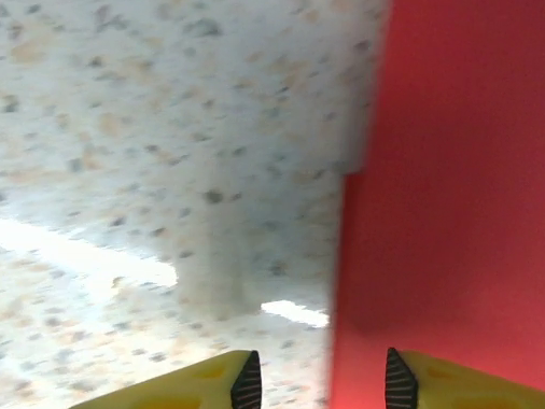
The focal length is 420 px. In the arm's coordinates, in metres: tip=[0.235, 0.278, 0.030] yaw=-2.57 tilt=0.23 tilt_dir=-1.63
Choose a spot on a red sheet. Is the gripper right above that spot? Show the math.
Red sheet: at (502, 253)
Spot straight below the gripper: (313, 323)
Error right in the image: about 0.051 m
Error up in the image: about 0.017 m
Image right, in the arm's axes = (cos(yaw), sin(yaw)) = (cos(-2.57), sin(-2.57)) = (-0.841, -0.541)
Image up, in the arm's axes = (-sin(yaw), cos(yaw)) = (0.541, -0.841)
Move = error right * image right + error up * image up = 0.051 * (-0.841, -0.541) + 0.017 * (0.541, -0.841) = (-0.034, -0.042) m
Target = tip + move = (0.235, 0.278) + (-0.034, -0.042) = (0.201, 0.236) m
Length of the move = sqrt((-0.034)^2 + (-0.042)^2) = 0.054 m
Lined up (within 0.02 m)? 0.054 >= 0.02, so no
